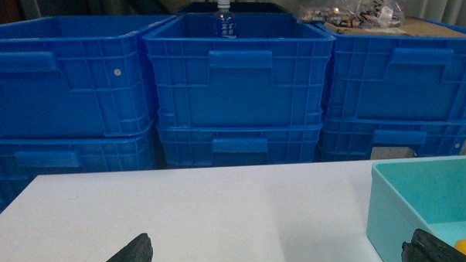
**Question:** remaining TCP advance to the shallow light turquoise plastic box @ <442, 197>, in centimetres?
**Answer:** 24.8 cm

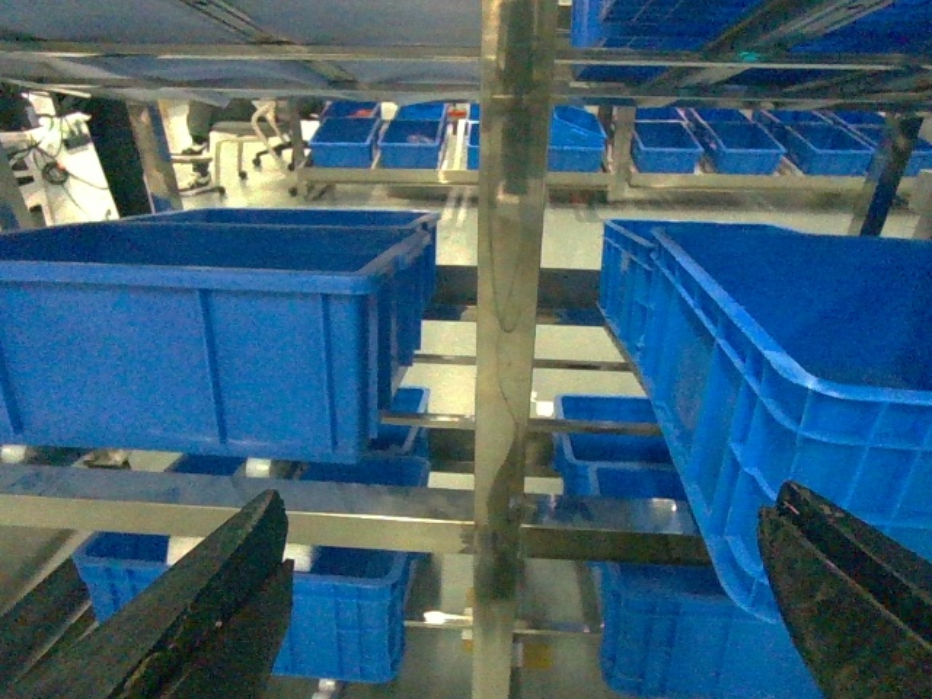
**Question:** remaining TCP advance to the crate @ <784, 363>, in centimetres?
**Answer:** 19.7 cm

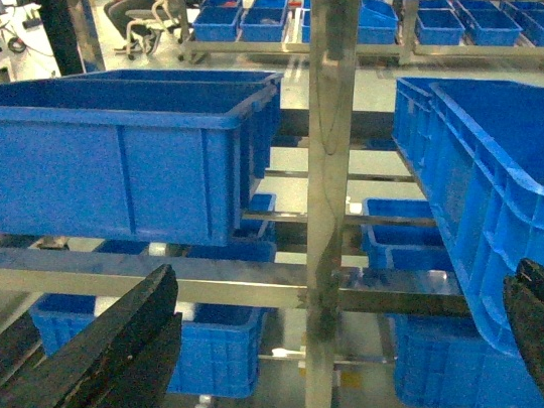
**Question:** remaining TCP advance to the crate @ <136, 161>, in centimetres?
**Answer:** 35.0 cm

